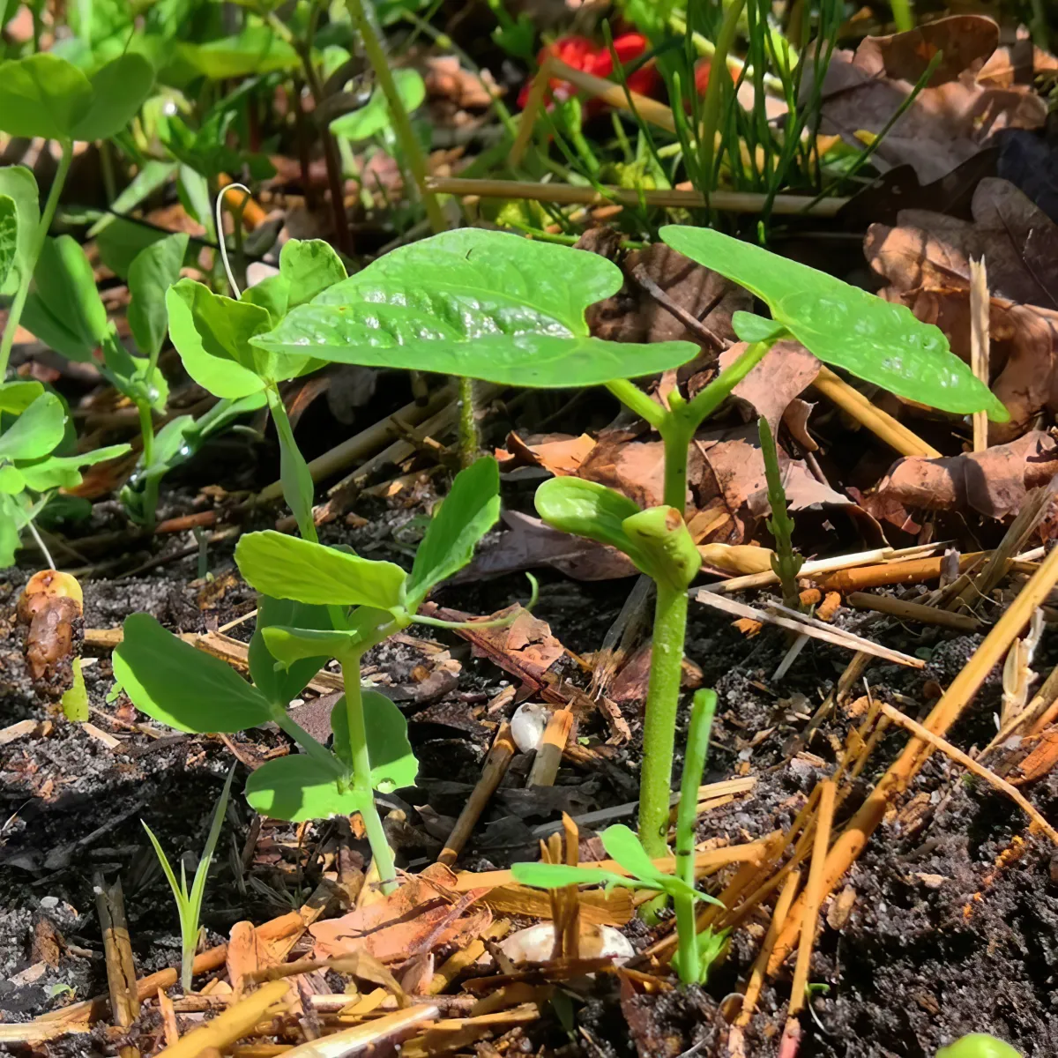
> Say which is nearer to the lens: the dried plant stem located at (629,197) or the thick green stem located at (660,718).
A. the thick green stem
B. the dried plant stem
A.
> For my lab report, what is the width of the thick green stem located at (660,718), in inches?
0.2 inches
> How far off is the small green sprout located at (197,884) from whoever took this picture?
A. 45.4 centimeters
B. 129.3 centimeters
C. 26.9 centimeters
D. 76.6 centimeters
C.
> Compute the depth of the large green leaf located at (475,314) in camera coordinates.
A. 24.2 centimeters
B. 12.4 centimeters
A.
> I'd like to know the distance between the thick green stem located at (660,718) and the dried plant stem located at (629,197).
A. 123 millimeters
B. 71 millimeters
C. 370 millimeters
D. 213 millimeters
D.
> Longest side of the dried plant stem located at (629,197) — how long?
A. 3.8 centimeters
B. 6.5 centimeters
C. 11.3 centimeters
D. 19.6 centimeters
C.
